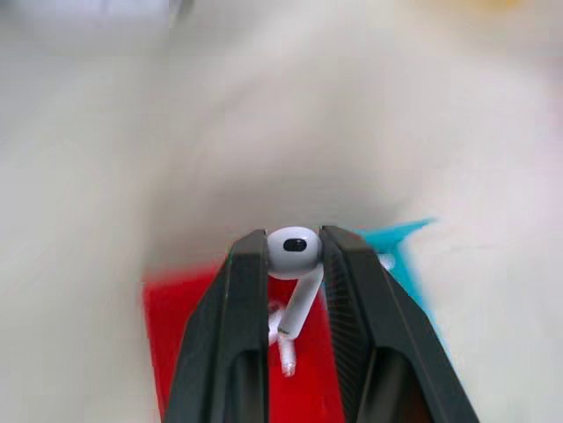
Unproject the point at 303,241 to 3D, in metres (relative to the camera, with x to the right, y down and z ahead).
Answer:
(0.007, 0.008, 0.096)

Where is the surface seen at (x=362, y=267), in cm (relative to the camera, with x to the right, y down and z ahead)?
(1.8, 1.1, 7.1)

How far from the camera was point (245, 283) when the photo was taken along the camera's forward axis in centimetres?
6.9

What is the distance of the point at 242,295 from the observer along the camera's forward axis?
67 millimetres

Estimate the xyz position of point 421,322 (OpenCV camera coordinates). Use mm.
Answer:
(27, 20, 63)

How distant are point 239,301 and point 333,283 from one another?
0.025m

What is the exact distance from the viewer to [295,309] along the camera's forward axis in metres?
0.109

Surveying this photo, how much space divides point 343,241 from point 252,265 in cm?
2.3

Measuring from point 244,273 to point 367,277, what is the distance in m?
0.025

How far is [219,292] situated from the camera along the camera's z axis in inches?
2.79

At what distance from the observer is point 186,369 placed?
5.9cm

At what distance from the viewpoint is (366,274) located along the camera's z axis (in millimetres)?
70

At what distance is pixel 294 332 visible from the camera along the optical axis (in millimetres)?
111

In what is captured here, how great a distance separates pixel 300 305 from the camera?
10.8 centimetres

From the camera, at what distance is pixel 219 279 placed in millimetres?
73
